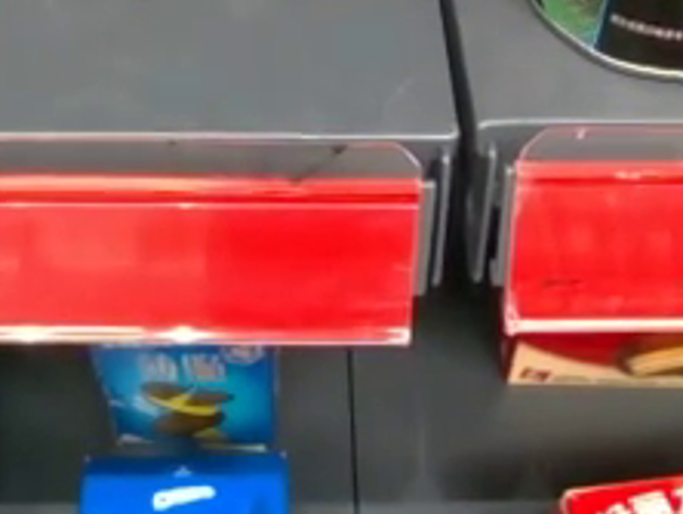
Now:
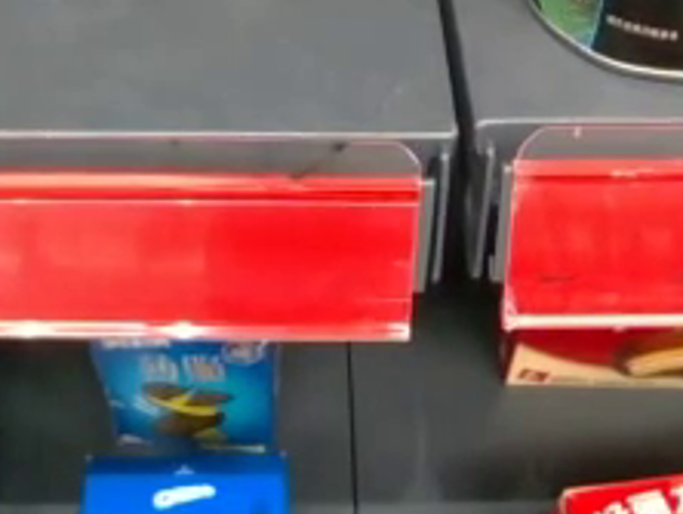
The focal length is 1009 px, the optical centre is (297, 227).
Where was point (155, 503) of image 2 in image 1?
[154, 504]
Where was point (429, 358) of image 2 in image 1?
[430, 359]
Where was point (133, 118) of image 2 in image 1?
[130, 119]
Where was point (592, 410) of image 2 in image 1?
[594, 409]
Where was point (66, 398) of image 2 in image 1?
[65, 397]
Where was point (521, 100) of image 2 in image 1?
[524, 100]
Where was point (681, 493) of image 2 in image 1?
out of view
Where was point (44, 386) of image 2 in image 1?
[43, 385]
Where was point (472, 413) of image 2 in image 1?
[473, 413]
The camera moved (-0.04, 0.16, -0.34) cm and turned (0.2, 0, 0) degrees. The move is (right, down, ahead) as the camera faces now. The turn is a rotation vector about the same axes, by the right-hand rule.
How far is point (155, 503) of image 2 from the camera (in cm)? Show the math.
Match in image 1: (154, 504)
Lens distortion: small
Corrected for the turn = (154, 504) rotated by (-0.2, 0, 0) degrees = (154, 508)
Parallax in y = 508 − 503 = 5 px, too small to triangulate
Depth by eye ≈ 46.9 cm
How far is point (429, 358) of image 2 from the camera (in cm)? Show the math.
Match in image 1: (430, 359)
Lens distortion: small
Corrected for the turn = (430, 359) rotated by (-0.2, 0, 0) degrees = (430, 363)
Parallax in y = 363 − 358 = 5 px, too small to triangulate
Depth by eye ≈ 65.0 cm
